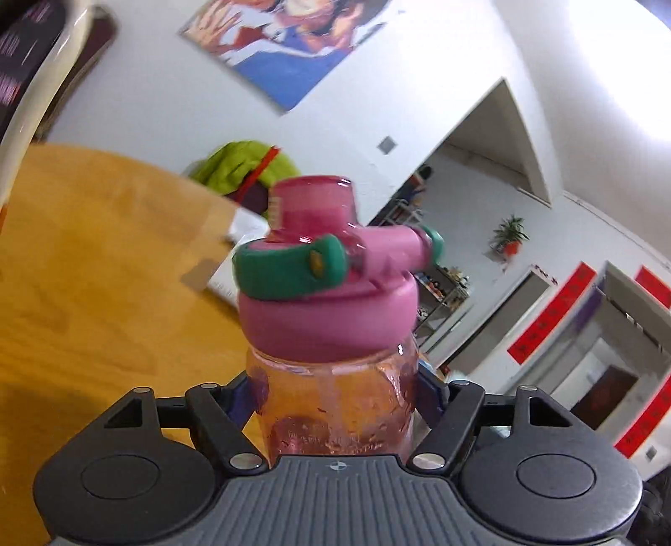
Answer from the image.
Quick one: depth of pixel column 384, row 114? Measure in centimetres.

154.6 cm or so.

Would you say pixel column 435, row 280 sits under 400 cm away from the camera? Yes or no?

yes

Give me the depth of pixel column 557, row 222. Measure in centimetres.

That's 258.0 cm.

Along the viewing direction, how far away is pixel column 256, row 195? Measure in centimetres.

Estimated at 134.4 cm.

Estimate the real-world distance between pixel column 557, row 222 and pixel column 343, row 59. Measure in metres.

They're about 2.621 m apart.

